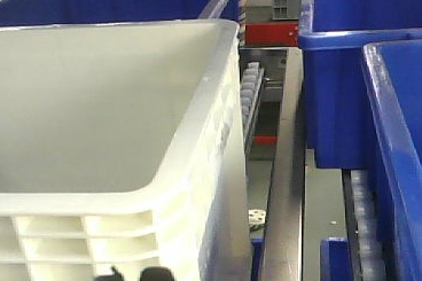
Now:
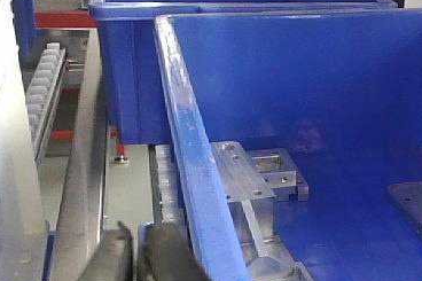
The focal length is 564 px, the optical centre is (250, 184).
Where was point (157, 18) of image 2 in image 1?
[365, 47]
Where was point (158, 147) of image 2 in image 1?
[354, 172]
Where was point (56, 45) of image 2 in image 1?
[256, 64]
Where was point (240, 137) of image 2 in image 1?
out of view
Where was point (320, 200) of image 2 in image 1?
out of view
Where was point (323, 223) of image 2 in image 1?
out of view
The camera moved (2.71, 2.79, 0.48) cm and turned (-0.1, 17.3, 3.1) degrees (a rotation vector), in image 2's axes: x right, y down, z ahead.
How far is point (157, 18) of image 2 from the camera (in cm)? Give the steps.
Same point in image 1: (365, 47)
Lens distortion: small
With the camera's turn undone = (365, 47) rotated by (0.1, -17.3, -3.1) degrees = (186, 46)
Shift in x = 186 − 157 = 29 px
Pixels from centre = 186 − 250 = -64 px
Depth = (focal length × move right − pixels from centre × move ahead) ÷ shift = (564 × 2.71 − (-64) × 0.48) ÷ 29 = (1528.44 − (-30.72)) ÷ 29 = 1559.16 ÷ 29 = 53.8 cm
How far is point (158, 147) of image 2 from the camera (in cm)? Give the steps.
Same point in image 1: (354, 172)
Lens distortion: small
With the camera's turn undone = (354, 172) rotated by (0.1, -17.3, -3.1) degrees = (181, 170)
Shift in x = 181 − 158 = 23 px
Pixels from centre = 181 − 250 = -69 px
Depth = (focal length × move right − pixels from centre × move ahead) ÷ shift = (564 × 2.71 − (-69) × 0.48) ÷ 23 = (1528.44 − (-33.12)) ÷ 23 = 1561.56 ÷ 23 = 67.9 cm
